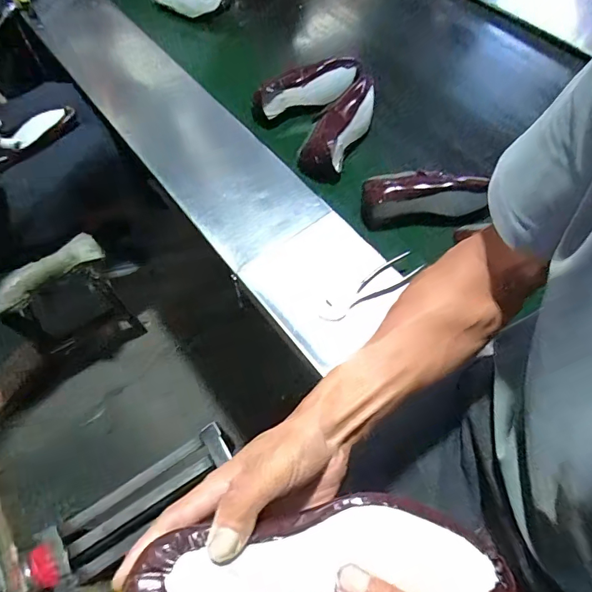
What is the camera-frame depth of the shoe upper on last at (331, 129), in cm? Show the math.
Edges: (371, 77), (310, 177)
True span across the line of sight: about 24.9 cm
Span in pixels = sqrt((371 - 310)^2 + (177 - 77)^2) = 117 px
Focal length: about 440 px
Depth = focal length * true span / span in pixels = 440 * 24.9 / 117 = 93.6 cm
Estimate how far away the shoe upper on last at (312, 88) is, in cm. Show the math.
Edges: (252, 106), (360, 67)
True span across the line of sight: about 26.3 cm
Span in pixels = sqrt((360 - 252)^2 + (106 - 67)^2) = 115 px
Depth = focal length * true span / span in pixels = 440 * 26.3 / 115 = 100.6 cm
